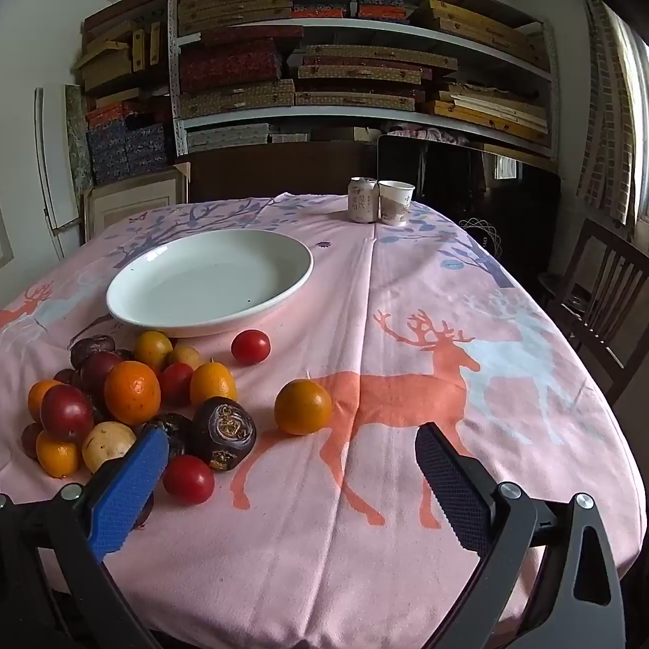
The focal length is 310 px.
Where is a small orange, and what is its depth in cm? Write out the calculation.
Location: (212, 379)
Endpoints: (189, 386), (233, 379)
Apparent span = √((233 - 189)² + (386 - 379)²) = 45 px
Actual span ≈ 3.2 cm
Depth = focal length · actual span / apparent span = 310 · 3.2 / 45 = 22.0 cm
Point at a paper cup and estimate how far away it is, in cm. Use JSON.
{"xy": [395, 194], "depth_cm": 52.6}
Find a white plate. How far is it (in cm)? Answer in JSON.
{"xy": [206, 282], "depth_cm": 38.3}
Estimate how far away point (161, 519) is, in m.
0.147
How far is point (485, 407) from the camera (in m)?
0.206
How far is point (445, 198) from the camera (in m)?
1.118
